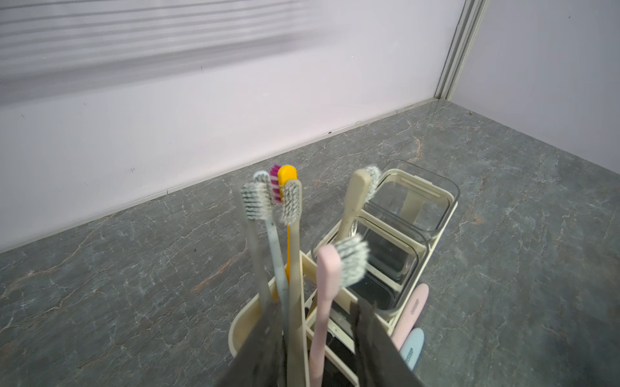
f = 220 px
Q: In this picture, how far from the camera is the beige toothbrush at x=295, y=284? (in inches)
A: 5.7 inches
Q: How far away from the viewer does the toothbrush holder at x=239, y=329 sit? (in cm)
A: 13.8 centimeters
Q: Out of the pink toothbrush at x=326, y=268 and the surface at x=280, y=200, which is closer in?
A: the pink toothbrush at x=326, y=268
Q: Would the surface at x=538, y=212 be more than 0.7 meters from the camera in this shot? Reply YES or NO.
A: NO
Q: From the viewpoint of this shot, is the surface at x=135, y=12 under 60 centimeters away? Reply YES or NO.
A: YES
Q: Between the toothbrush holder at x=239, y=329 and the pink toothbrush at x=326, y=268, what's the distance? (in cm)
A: 10.1 centimeters
